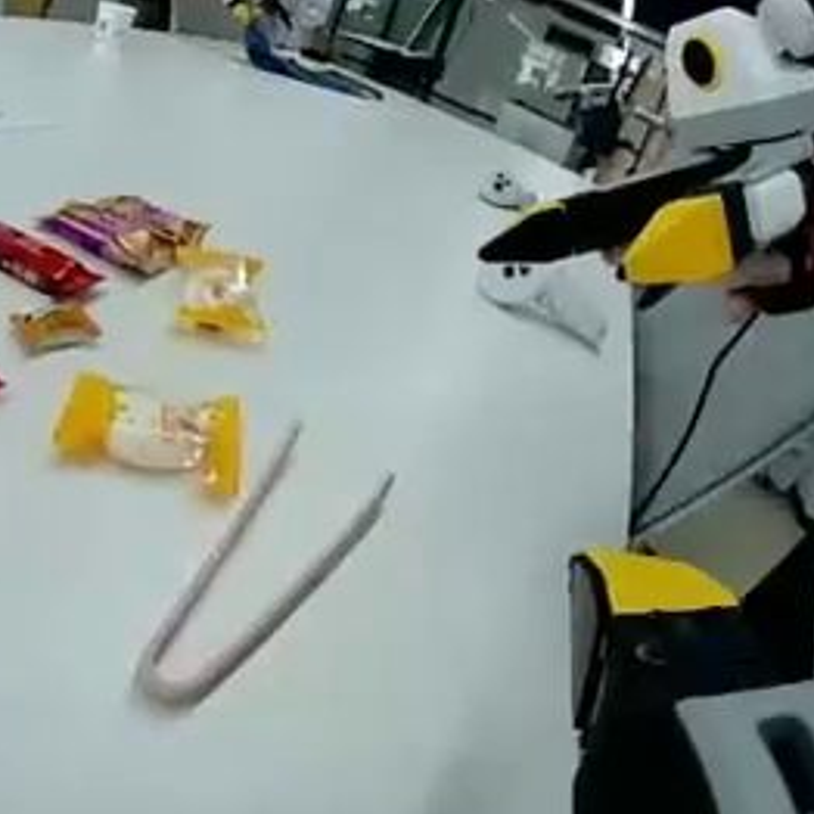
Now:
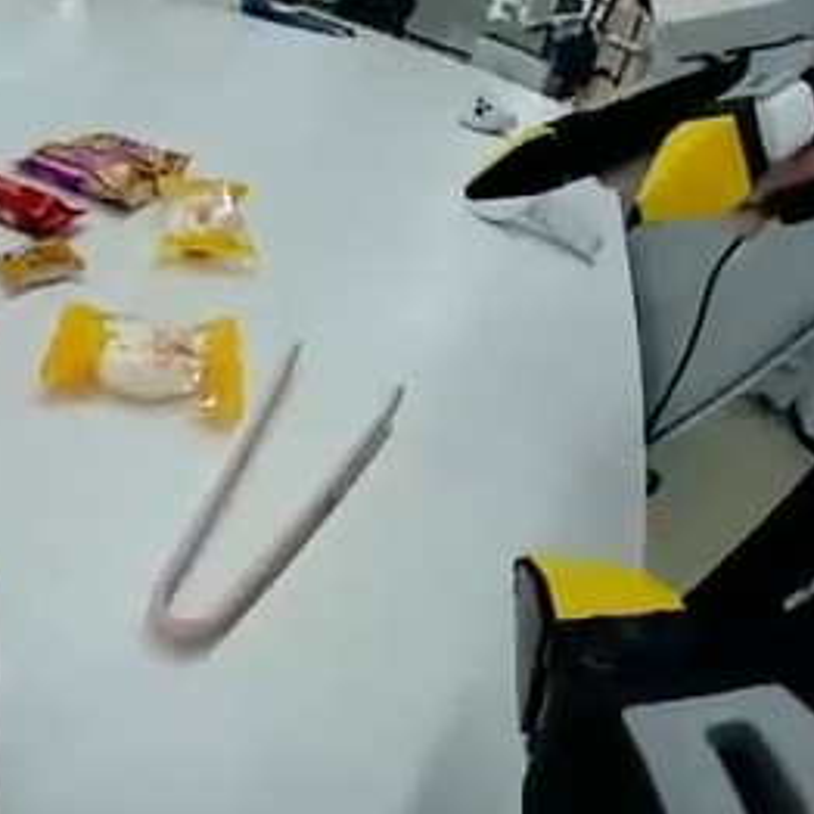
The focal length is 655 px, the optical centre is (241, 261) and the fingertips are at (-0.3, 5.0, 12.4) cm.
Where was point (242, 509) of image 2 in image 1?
[233, 579]
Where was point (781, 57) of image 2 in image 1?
[778, 150]
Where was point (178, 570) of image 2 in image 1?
[169, 632]
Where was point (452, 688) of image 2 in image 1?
[441, 750]
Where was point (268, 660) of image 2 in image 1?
[255, 720]
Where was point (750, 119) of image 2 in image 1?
[738, 201]
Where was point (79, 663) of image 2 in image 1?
[70, 713]
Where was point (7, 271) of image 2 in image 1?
[26, 333]
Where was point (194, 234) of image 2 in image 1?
[207, 308]
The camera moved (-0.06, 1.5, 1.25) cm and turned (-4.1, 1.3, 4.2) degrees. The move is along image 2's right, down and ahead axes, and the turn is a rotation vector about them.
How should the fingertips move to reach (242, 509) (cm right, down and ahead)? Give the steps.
Same point in image 1: (233, 579)
Lens distortion: too large to triangulate
Estimated depth ~ 20.3 cm
Right of the camera ~ 0.0 cm
Down from the camera ~ 8.1 cm
Offset = (right, down, depth) - fingertips = (0.0, 8.1, 20.3) - (-0.3, 5.0, 12.4) = (0.3, 3.1, 7.9) cm
Between the fingers? no
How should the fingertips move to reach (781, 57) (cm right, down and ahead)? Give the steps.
Same point in image 1: (778, 150)
Lens distortion: too large to triangulate
Estimated depth ~ 18.2 cm
Right of the camera ~ 21.2 cm
Down from the camera ~ -8.0 cm
Offset = (right, down, depth) - fingertips = (21.2, -8.0, 18.2) - (-0.3, 5.0, 12.4) = (21.5, -13.0, 5.8) cm
Between the fingers? no
